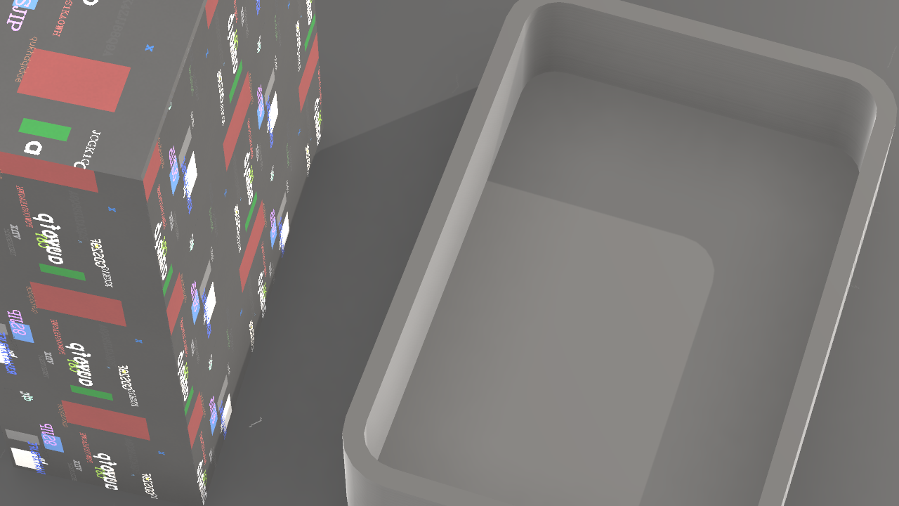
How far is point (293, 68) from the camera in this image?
89.4 centimetres

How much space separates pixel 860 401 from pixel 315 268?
20.0 centimetres

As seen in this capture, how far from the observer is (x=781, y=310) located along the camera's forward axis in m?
0.932

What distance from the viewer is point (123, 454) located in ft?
2.858

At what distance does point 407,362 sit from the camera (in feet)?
2.969

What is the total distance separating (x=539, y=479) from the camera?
897mm

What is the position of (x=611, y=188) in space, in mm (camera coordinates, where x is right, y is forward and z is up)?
(59, 958, 23)

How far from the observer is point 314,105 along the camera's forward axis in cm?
94.7

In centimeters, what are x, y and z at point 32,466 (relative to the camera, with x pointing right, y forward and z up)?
(-14.3, 89.8, -7.3)

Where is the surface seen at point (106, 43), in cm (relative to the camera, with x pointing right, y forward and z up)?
(-9.7, 73.9, 5.9)

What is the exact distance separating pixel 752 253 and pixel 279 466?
188mm

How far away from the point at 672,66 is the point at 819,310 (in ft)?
0.410

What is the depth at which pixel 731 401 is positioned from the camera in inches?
35.94

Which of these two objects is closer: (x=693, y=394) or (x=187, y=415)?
(x=187, y=415)

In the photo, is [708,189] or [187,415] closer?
[187,415]

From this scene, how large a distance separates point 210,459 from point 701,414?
0.171m

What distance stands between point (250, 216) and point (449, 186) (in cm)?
7.5

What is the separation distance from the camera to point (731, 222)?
951mm

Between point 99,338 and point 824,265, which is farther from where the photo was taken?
point 824,265

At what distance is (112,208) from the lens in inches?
28.87

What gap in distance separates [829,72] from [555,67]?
108mm
